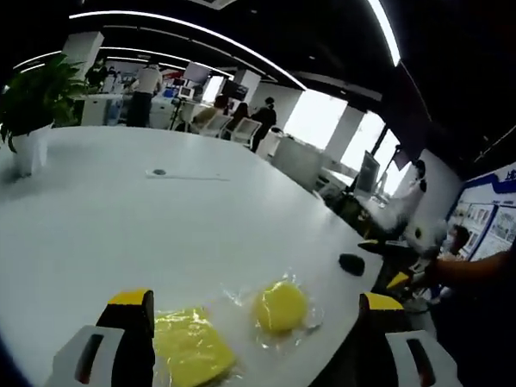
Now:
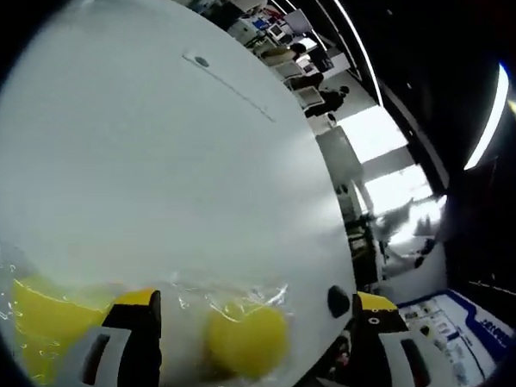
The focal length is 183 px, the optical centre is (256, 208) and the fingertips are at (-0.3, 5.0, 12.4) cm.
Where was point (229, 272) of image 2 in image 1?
[255, 279]
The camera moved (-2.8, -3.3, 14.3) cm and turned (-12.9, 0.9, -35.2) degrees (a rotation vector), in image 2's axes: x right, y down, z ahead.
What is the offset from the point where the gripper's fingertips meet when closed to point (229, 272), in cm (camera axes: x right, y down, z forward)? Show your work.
Same point in image 1: (255, 279)
Lens distortion: small
Corrected for the turn = (255, 279) rotated by (12.9, -0.9, 35.2) degrees = (226, 224)
Disparity in y = 224 - 272 = -48 px
Pixels from centre = 224 - 208 = 16 px
Depth = (focal length * move down - pixels from centre * move ahead) / disparity = (183 * (-3.3) - 16 * 14.3) / (-48) = (-603.9 - 228.8) / (-48) = -832.7 / (-48) = 17.3 cm
Right of the camera ~ -2.7 cm
Down from the camera ~ 6.4 cm
From the fingertips = (right, down, depth) - fingertips = (-2.7, 6.4, 17.3) - (-0.3, 5.0, 12.4) = (-2.4, 1.4, 4.9) cm
Between the fingers? no
